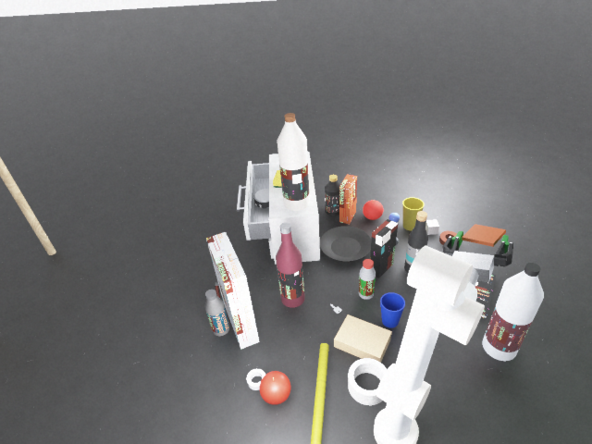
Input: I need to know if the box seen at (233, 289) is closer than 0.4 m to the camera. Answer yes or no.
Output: no
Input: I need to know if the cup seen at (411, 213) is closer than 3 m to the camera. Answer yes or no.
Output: yes
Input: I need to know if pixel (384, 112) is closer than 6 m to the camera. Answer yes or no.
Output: yes
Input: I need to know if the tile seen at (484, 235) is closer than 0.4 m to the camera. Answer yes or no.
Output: no
